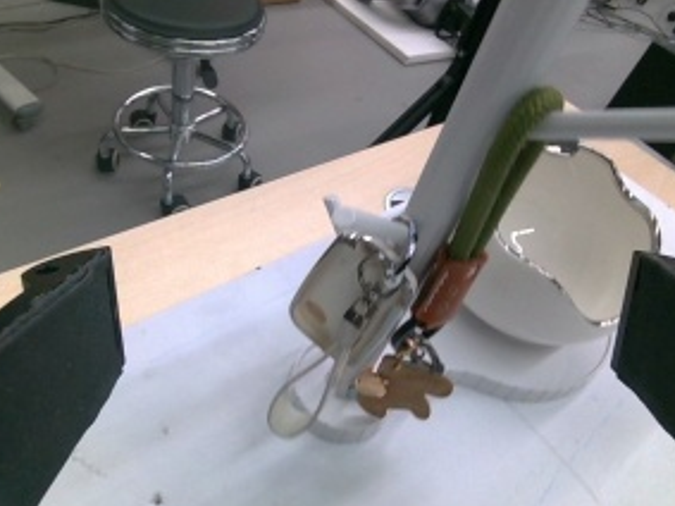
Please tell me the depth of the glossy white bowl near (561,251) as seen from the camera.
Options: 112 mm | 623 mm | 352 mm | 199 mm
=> 352 mm
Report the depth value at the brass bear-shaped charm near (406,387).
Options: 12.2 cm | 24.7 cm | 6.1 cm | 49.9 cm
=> 24.7 cm
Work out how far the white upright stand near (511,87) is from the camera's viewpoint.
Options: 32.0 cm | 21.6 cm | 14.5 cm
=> 14.5 cm
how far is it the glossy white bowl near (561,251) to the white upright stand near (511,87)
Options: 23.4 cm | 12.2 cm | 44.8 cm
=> 23.4 cm
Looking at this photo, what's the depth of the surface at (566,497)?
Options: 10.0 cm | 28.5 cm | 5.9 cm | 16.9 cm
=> 28.5 cm
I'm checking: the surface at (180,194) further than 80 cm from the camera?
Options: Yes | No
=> Yes
